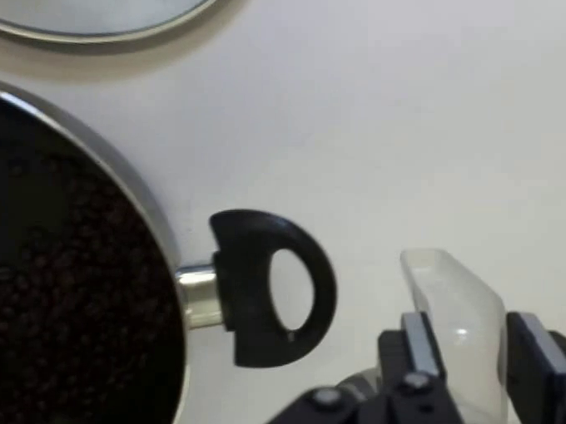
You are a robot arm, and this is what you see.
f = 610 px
Comparing the lid near (60, 14) and the handle near (252, 233), the more distant object is the lid.
The estimated width of the handle near (252, 233) is 2.2 inches.
